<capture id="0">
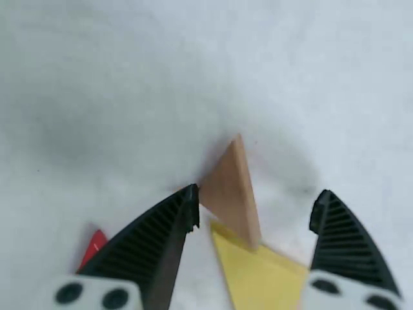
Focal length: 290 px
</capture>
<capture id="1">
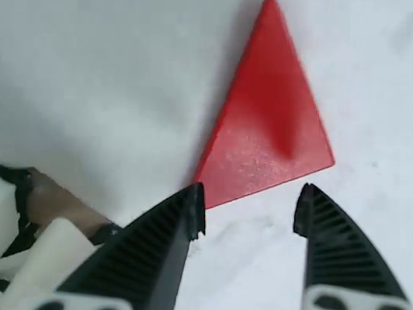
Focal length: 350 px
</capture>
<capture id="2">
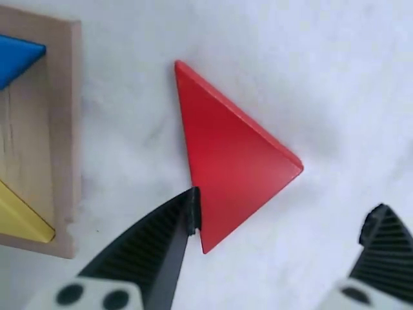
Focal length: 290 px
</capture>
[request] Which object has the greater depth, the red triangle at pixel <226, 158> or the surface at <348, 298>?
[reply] The red triangle at pixel <226, 158>.
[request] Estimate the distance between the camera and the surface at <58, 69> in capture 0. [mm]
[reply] ~105 millimetres.
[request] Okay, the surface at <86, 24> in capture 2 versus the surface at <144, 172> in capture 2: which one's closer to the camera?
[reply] The surface at <86, 24> in capture 2.
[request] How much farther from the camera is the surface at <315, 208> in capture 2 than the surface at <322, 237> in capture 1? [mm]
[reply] 40 millimetres.
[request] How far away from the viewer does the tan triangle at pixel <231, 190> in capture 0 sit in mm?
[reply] ~111 millimetres.
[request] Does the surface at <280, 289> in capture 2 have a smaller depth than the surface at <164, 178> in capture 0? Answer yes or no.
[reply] No.
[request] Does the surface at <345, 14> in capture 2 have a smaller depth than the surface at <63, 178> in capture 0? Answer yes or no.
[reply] Yes.
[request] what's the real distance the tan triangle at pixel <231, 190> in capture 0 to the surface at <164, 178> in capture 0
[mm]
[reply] ~29 millimetres.
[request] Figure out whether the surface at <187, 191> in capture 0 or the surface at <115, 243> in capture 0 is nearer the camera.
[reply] The surface at <115, 243> in capture 0.
